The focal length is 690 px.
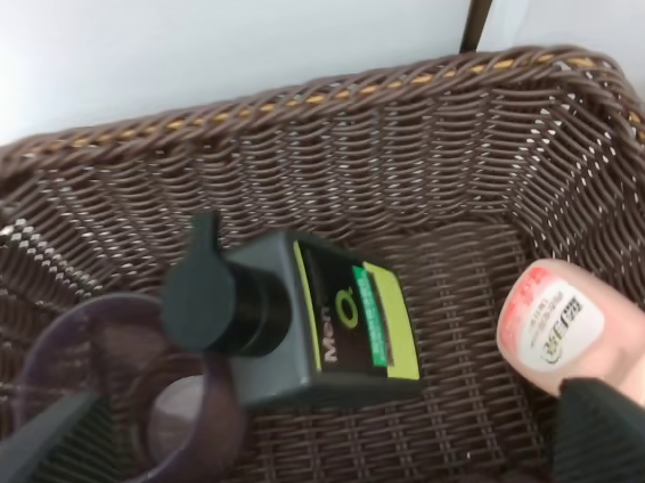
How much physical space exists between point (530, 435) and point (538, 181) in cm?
11.9

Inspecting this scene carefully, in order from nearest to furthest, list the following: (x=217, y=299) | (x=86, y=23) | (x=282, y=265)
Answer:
1. (x=217, y=299)
2. (x=282, y=265)
3. (x=86, y=23)

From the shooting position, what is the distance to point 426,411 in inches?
13.02

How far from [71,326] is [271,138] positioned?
4.94 inches

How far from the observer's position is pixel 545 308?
0.949 ft

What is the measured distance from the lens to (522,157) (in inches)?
13.19

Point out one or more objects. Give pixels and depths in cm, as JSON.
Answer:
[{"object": "pink spray bottle", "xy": [568, 327], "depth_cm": 27.7}, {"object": "translucent pink cup", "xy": [119, 395], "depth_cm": 33.9}, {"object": "dark pump bottle", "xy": [290, 318], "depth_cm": 24.4}]

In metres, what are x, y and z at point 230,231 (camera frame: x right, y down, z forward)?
(-0.047, -0.005, 0.354)

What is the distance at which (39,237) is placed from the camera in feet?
1.06

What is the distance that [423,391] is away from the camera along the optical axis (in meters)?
0.33

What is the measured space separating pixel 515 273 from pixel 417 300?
0.05m

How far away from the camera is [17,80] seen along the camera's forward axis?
31.8 cm

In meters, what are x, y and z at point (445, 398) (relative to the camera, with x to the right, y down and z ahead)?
(0.058, 0.075, 0.332)

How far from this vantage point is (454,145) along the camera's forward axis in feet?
1.07

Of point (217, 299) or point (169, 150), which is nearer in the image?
point (217, 299)

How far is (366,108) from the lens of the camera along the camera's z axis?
301 mm

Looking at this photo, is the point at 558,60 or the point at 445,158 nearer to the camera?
the point at 558,60

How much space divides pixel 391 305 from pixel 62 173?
0.518 ft
